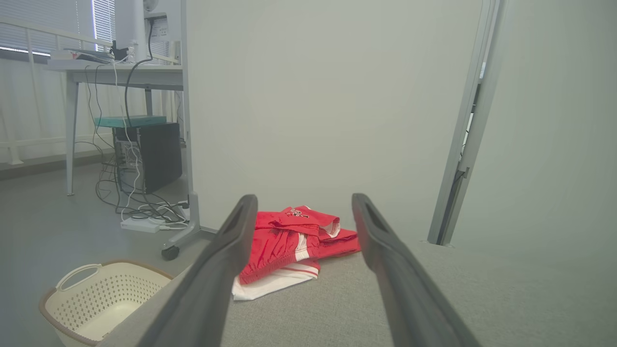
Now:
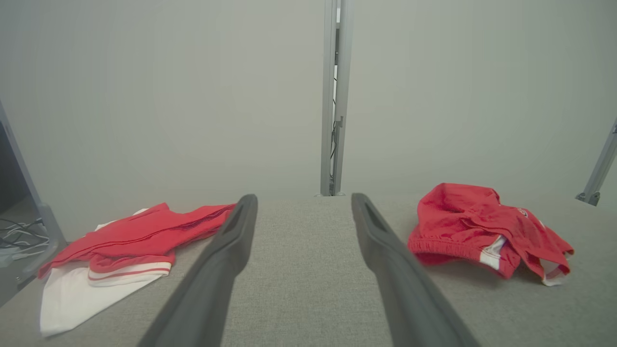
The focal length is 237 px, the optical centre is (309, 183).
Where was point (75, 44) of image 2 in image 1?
[251, 80]
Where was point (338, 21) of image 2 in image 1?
[481, 76]
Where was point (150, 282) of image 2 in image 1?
[304, 281]
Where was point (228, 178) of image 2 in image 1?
[340, 204]
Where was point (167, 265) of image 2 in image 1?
[316, 270]
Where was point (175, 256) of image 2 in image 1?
[320, 265]
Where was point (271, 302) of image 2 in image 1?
hidden
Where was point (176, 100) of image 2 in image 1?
[314, 132]
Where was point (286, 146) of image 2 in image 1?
[402, 186]
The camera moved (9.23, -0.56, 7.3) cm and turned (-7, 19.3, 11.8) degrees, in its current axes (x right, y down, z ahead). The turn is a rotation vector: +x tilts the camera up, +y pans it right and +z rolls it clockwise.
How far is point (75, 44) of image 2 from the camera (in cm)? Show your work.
In image 1: (251, 80)
Lens distortion: too large to triangulate
Estimated depth: about 60.7 cm
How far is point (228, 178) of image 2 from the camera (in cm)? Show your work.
In image 1: (340, 204)
Lens distortion: small
Without the rotation = (340, 204) rotated by (7, -19.3, -11.8) degrees = (260, 176)
Parallax in x = 260 - 228 = 32 px
Pixels from centre = 260 - 309 = -49 px
Depth = (focal length * move right - pixels from centre * move ahead) / parallax = (237 * 9.23 - (-49) * 7.3) / 32 = (2187.51 - (-357.7)) / 32 = 2545.21 / 32 = 79.5 cm
